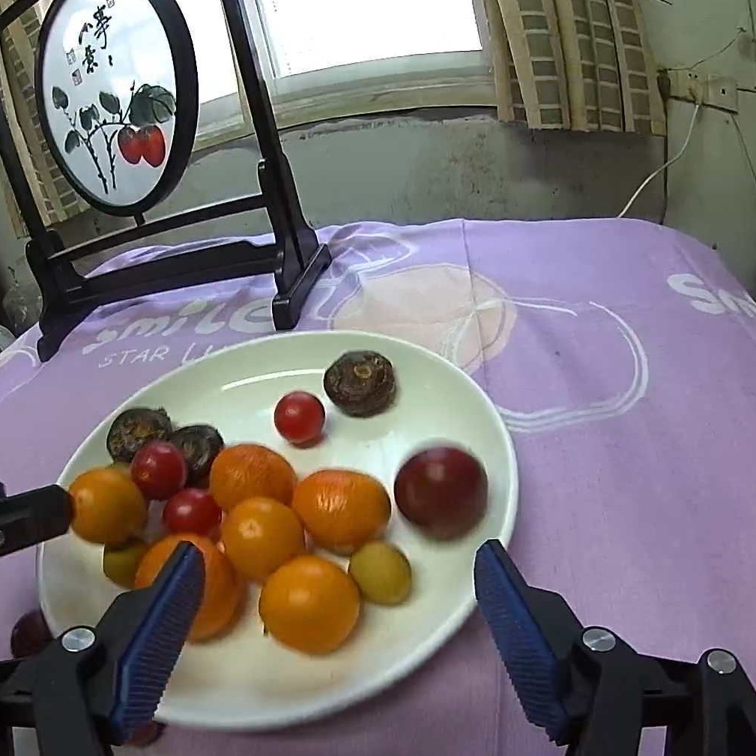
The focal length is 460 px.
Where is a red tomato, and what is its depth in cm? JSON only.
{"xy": [299, 416], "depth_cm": 26.1}
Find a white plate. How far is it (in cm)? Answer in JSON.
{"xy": [240, 679], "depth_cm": 16.8}
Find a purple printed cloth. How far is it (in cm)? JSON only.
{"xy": [703, 500], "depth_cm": 17.8}
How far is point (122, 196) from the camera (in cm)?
42.3
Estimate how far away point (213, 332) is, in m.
0.410
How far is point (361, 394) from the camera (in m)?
0.272
